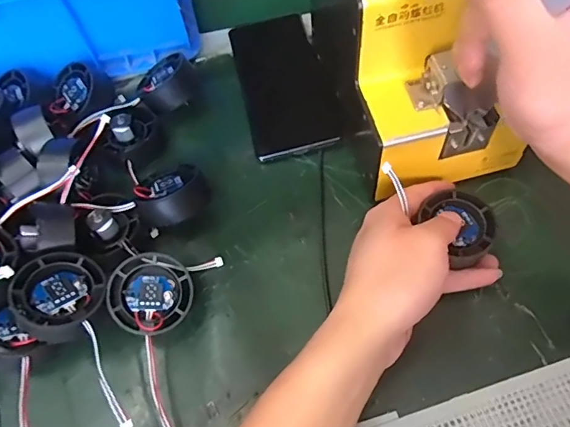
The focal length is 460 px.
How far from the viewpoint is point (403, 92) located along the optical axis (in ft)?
1.02

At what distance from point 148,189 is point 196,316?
104 mm

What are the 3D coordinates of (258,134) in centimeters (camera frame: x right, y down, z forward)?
(-2.2, -6.7, 39.7)

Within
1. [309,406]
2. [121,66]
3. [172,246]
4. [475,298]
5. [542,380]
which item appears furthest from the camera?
[121,66]

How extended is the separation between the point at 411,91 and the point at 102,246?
24.9 centimetres

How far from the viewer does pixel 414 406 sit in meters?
0.28

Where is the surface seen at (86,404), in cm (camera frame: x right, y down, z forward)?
(-13.0, 12.5, 30.9)

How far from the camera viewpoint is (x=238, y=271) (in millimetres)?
338

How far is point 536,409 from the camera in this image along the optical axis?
0.27 meters

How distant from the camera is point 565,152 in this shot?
0.756 feet

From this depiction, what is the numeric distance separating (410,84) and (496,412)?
0.22 metres

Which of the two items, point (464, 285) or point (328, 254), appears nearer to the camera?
point (464, 285)

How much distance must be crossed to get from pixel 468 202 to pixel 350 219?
9.0 cm

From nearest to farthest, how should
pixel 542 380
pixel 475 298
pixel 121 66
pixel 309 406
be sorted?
pixel 309 406, pixel 542 380, pixel 475 298, pixel 121 66

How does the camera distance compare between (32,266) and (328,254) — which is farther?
(328,254)

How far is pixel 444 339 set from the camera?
312 millimetres

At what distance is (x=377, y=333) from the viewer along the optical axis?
236 millimetres

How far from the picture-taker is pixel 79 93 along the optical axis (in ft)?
1.34

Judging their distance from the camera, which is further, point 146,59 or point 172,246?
point 146,59

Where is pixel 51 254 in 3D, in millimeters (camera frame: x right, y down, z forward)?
(-152, 27, 311)

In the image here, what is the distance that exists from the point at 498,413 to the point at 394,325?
4.25 inches

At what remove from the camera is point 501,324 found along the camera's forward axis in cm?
30.0

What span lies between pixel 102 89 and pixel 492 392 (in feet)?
1.27
